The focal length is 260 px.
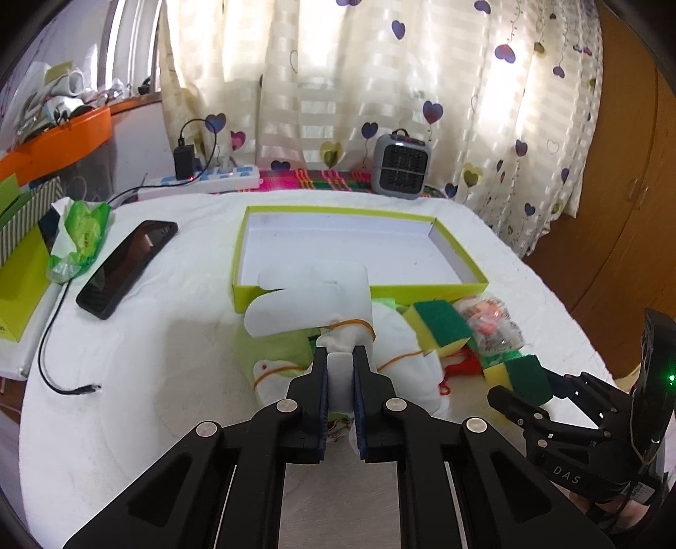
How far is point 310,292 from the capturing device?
13.3cm

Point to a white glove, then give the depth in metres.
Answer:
[313,296], 0.132 metres

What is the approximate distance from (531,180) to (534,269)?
39.6 centimetres

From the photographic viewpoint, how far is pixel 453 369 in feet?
0.688

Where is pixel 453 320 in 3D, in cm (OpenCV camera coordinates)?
(10.6, 3.1, 22.0)

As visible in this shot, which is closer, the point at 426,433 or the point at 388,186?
the point at 426,433

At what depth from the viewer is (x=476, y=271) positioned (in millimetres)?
294

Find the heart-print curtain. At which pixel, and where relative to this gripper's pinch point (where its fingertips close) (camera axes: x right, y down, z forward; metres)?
(380, 85), offset (0.095, -0.477, 0.307)

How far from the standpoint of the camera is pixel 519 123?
59.3 centimetres

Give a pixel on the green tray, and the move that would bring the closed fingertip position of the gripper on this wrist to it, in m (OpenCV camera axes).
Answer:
[456, 292], offset (0.129, -0.030, 0.131)

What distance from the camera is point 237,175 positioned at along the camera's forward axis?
0.445m

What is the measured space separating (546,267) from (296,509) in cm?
117.0

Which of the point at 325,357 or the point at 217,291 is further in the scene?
the point at 217,291

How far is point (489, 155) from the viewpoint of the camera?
612 mm

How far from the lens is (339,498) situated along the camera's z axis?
12.9 centimetres

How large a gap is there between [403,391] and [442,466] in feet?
0.374

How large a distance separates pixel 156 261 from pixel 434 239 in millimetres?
386

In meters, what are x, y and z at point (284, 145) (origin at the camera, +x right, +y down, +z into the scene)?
(-0.117, -0.312, 0.506)

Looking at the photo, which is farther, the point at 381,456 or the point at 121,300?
the point at 121,300

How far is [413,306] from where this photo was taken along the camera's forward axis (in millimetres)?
220
